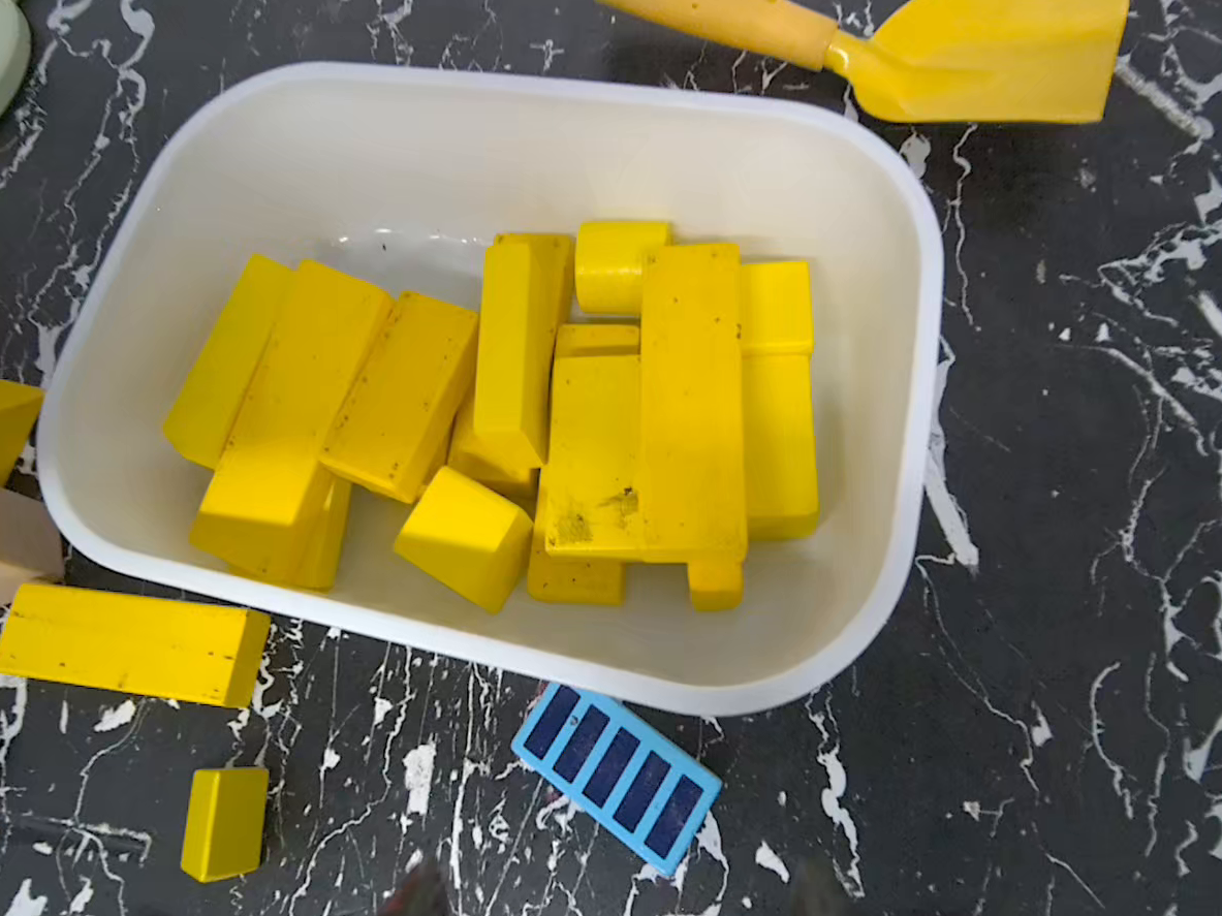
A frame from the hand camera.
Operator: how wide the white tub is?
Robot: 16.4cm
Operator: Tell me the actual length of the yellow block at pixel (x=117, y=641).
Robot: 9.1cm
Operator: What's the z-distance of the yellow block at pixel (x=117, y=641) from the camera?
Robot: 23.2cm
